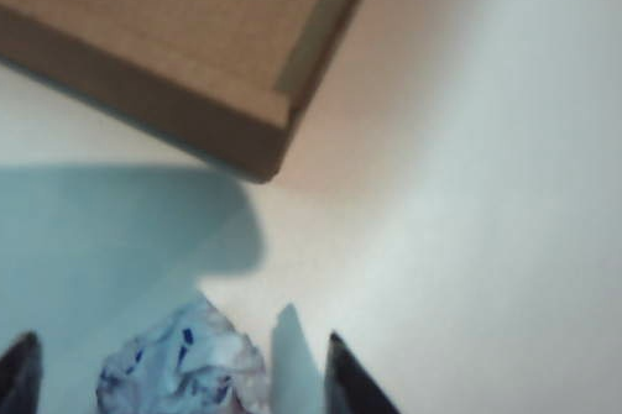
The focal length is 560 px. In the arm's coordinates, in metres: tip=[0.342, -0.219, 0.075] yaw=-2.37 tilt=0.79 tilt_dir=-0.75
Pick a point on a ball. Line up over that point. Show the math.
Ball: pixel (186, 378)
Where the gripper would land: (197, 343)
Error right in the picture ≈ -0.002 m
Error up in the picture ≈ -0.006 m
Picture right, in the arm's axes = (cos(yaw), sin(yaw)) = (cos(-2.37), sin(-2.37)) = (-0.717, -0.697)
Picture up, in the arm's axes = (-sin(yaw), cos(yaw)) = (0.697, -0.717)
Move = error right × picture right + error up × picture up = -0.002 × (-0.717, -0.697) + (-0.006) × (0.697, -0.717) = (-0.003, 0.006) m
New position = tip + move = (0.342, -0.219) + (-0.003, 0.006) = (0.339, -0.213) m
Distance to move = √((-0.003)² + 0.006²) = 0.007 m
Already lined up (within 0.02 m)? 0.007 < 0.02, so yes
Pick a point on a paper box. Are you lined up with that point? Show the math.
Paper box: pixel (202, 42)
Where the gripper would land: (197, 343)
Error right in the picture ≈ -0.003 m
Error up in the picture ≈ 0.074 m
Picture right, in the arm's axes = (cos(yaw), sin(yaw)) = (cos(-2.37), sin(-2.37)) = (-0.717, -0.697)
Picture up, in the arm's axes = (-sin(yaw), cos(yaw)) = (0.697, -0.717)
Move = error right × picture right + error up × picture up = -0.003 × (-0.717, -0.697) + 0.074 × (0.697, -0.717) = (0.054, -0.051) m
New position = tip + move = (0.342, -0.219) + (0.054, -0.051) = (0.396, -0.270) m
Distance to move = √(0.054² + (-0.051)²) = 0.074 m
Lined up (within 0.02 m)? 0.074 ≥ 0.02, so no
